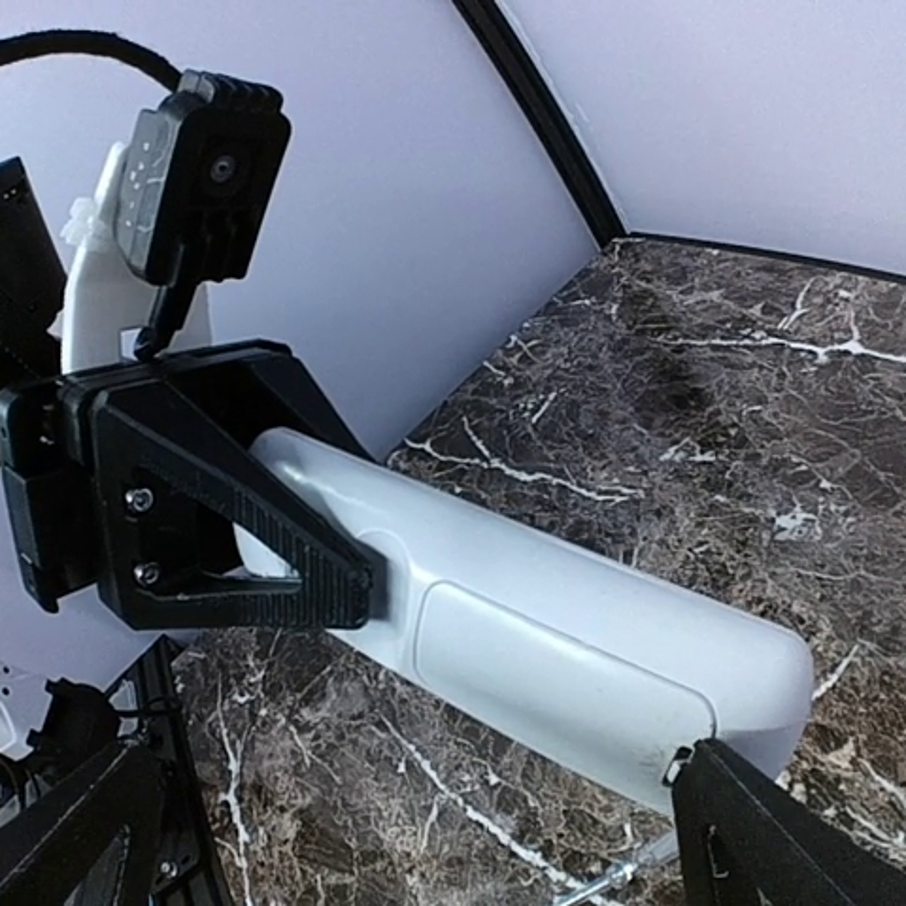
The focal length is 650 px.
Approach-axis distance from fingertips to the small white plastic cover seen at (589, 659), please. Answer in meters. 0.02
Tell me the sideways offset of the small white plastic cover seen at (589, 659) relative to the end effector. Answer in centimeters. right 3
